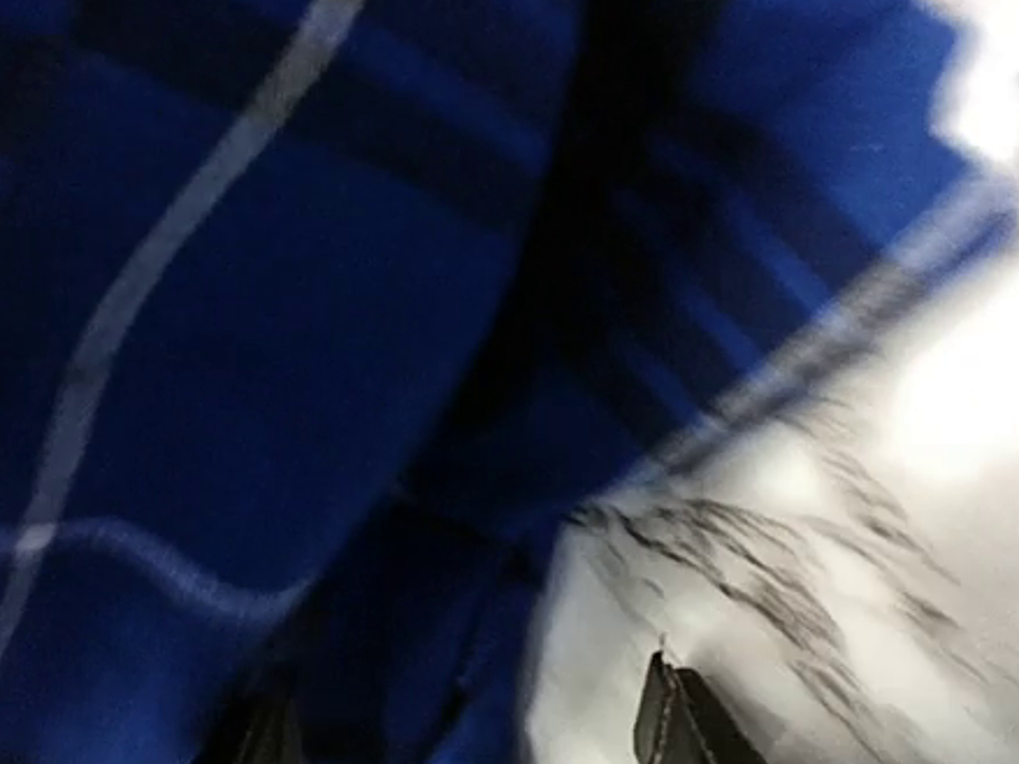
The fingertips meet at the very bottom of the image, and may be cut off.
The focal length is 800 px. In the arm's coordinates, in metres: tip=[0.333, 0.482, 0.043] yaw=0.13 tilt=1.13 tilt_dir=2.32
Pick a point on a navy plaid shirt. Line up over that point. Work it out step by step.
Navy plaid shirt: at (265, 182)
Spot straight below the gripper: (594, 710)
Offset right in the image ≈ 0.030 m, after correcting for the viewing angle (in raw pixels, the point is left of the landing spot)
Offset up in the image ≈ 0.049 m
Image right, in the arm's axes = (cos(yaw), sin(yaw)) = (cos(0.13), sin(0.13)) = (0.992, 0.130)
Image up, in the arm's axes = (-sin(yaw), cos(yaw)) = (-0.130, 0.992)
Move = offset right · image right + offset up · image up = 0.030 · (0.992, 0.130) + 0.049 · (-0.130, 0.992) = (0.023, 0.053) m
Target = tip + move = (0.333, 0.482) + (0.023, 0.053) = (0.356, 0.535) m
Length of the move = √(0.023² + 0.053²) = 0.058 m
Lined up before the move (within 0.02 m)? 0.058 ≥ 0.02, so no
